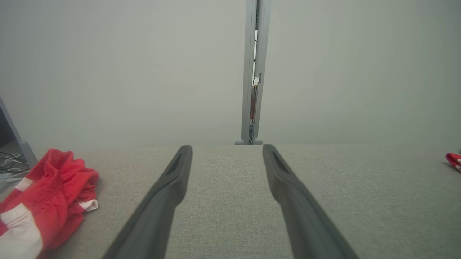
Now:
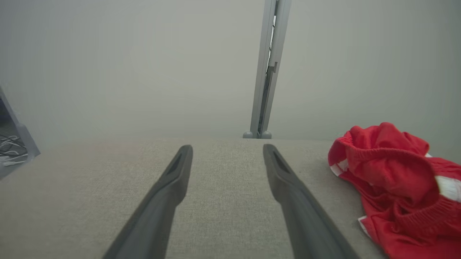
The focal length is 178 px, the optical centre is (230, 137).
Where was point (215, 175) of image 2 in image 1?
[198, 177]
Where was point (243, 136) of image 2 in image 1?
[235, 143]
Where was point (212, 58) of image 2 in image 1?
[201, 72]
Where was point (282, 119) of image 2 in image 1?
[271, 126]
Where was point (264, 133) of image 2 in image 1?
[255, 140]
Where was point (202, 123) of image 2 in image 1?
[195, 133]
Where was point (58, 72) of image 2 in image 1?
[58, 91]
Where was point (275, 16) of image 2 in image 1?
[256, 32]
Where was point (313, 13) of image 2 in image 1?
[291, 27]
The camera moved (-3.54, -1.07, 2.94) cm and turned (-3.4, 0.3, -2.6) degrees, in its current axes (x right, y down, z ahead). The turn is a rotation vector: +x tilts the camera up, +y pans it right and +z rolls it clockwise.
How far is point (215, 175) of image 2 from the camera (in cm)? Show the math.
Match in image 1: (198, 177)
Lens distortion: small
With the camera's turn undone = (198, 177) rotated by (3.4, -0.3, 2.6) degrees = (196, 165)
Shift in x = 196 - 215 = -19 px
Pixels from centre = 196 - 230 = -34 px
Depth = (focal length * move right - pixels from centre * move ahead) / shift = (178 * (-3.54) - (-34) * 2.94) / (-19) = (-630.12 - (-99.96)) / (-19) = -530.16 / (-19) = 27.9 cm
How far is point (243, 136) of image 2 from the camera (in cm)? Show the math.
Match in image 1: (235, 143)
Lens distortion: small
With the camera's turn undone = (235, 143) rotated by (3.4, -0.3, 2.6) degrees = (234, 133)
Shift in x = 234 - 243 = -9 px, too small to triangulate
Depth by eye ~ 69.6 cm
